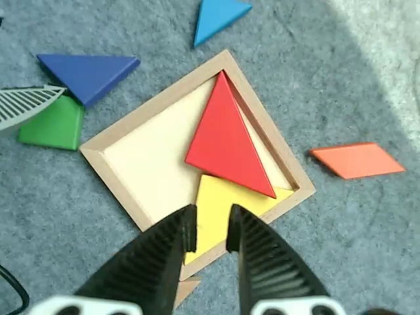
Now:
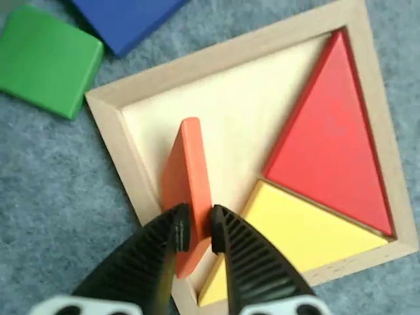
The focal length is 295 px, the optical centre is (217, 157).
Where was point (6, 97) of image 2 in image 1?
[23, 143]
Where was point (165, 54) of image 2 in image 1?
[120, 106]
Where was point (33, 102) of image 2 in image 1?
[41, 144]
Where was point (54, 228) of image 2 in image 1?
[59, 224]
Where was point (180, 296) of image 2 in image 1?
hidden
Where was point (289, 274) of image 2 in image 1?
on the gripper
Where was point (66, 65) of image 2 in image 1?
[59, 120]
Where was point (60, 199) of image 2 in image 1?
[62, 204]
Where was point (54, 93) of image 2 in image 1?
[53, 137]
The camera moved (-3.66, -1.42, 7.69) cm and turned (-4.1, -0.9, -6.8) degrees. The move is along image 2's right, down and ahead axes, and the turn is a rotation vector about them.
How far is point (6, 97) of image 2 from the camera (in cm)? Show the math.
In image 1: (23, 143)
Lens distortion: small
Without the rotation = (23, 143) rotated by (4.1, 0.9, 6.8) degrees = (32, 99)
Disparity in x = 32 - 6 = 26 px
Pixels from centre = 32 - 217 = -185 px
Depth = (focal length · move right - pixels from centre · move ahead) / disparity = (295 · (-3.66) - (-185) · 7.69) / 26 = (-1079.7 - (-1422.65)) / 26 = 342.95 / 26 = 13.2 cm
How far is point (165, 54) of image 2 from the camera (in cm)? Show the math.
In image 1: (120, 106)
Lens distortion: small
Without the rotation = (120, 106) rotated by (4.1, 0.9, 6.8) degrees = (132, 73)
Disparity in x = 132 - 165 = -33 px
Pixels from centre = 132 - 217 = -85 px
Depth = (focal length · move right - pixels from centre · move ahead) / disparity = (295 · (-3.66) - (-85) · 7.69) / (-33) = (-1079.7 - (-653.65)) / (-33) = -426.05 / (-33) = 12.9 cm
